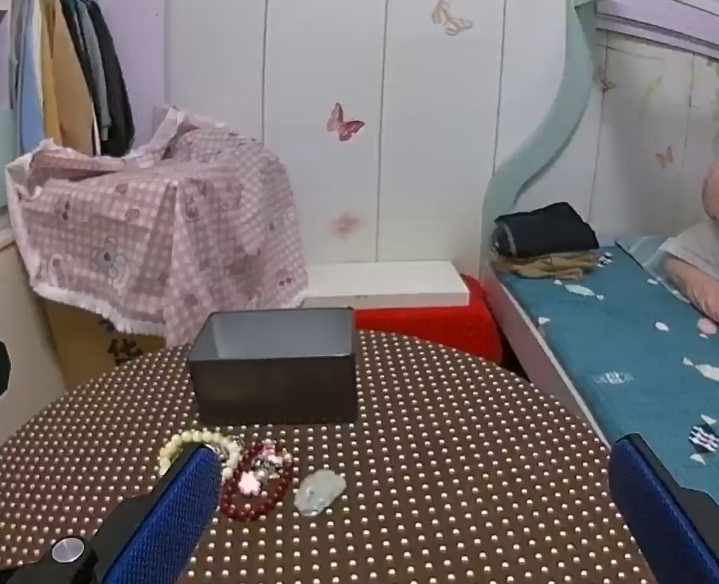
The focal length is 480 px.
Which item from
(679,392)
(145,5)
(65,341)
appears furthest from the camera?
(145,5)

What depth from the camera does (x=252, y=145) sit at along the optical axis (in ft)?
4.51

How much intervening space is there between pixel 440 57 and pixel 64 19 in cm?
120.6

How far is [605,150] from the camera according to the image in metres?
1.58

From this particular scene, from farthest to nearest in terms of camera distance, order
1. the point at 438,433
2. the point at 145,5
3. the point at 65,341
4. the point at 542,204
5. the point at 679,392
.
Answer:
the point at 542,204
the point at 145,5
the point at 65,341
the point at 679,392
the point at 438,433

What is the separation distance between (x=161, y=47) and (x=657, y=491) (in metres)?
1.74

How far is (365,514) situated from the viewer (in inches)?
12.27

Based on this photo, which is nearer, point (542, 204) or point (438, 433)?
point (438, 433)

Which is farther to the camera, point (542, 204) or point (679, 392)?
point (542, 204)

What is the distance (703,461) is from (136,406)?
0.88 m

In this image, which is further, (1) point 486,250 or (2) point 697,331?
(1) point 486,250

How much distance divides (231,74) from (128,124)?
38.4 centimetres

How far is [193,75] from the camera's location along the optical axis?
148.2 cm

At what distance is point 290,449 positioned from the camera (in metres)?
0.38

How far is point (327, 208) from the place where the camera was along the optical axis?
168.4 cm

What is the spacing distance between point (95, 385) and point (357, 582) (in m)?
0.36

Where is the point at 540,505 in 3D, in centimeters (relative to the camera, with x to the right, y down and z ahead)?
(12.8, 15.4, 30.5)

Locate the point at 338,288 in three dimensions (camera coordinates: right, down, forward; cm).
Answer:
(-6.6, -1.0, 152.0)

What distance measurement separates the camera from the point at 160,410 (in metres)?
0.43

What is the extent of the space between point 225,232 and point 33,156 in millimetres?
513

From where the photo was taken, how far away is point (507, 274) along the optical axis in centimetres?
150.7

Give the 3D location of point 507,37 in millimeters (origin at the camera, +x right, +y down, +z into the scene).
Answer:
(485, -886, 1440)

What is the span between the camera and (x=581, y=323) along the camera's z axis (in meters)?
1.18
